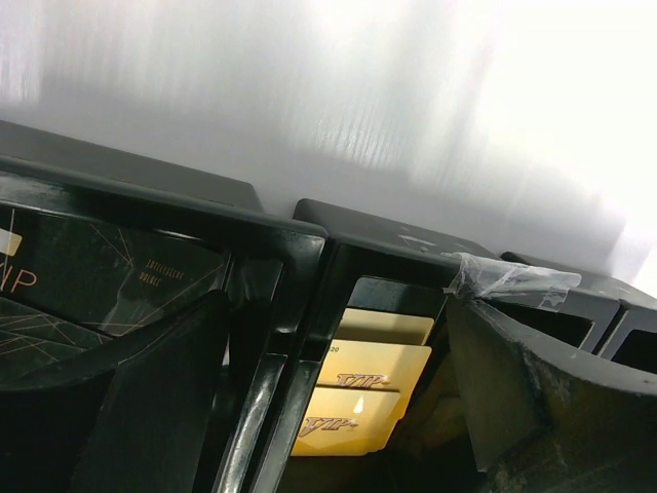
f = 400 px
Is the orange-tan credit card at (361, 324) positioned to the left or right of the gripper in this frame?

Right for the orange-tan credit card at (361, 324).

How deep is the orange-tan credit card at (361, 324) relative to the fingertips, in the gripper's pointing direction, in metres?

About 0.016m, forward only.

